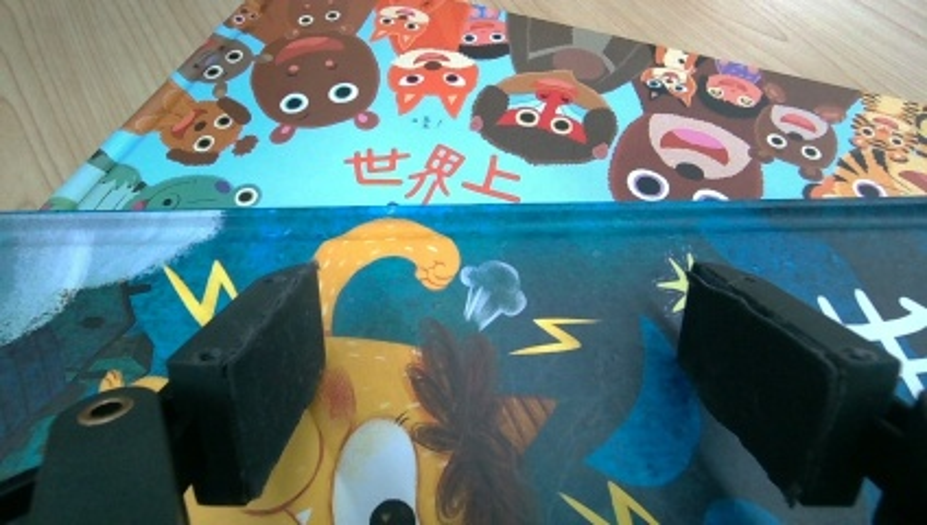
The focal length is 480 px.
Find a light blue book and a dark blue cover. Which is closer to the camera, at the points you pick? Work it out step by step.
Light blue book: pixel (438, 121), depth: about 14.8 cm
Dark blue cover: pixel (525, 329), depth: about 10.6 cm
Comparison: 10.6 < 14.8
Closer to the camera: dark blue cover
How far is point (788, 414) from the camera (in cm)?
6.5
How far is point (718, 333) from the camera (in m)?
0.079
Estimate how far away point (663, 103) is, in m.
0.152
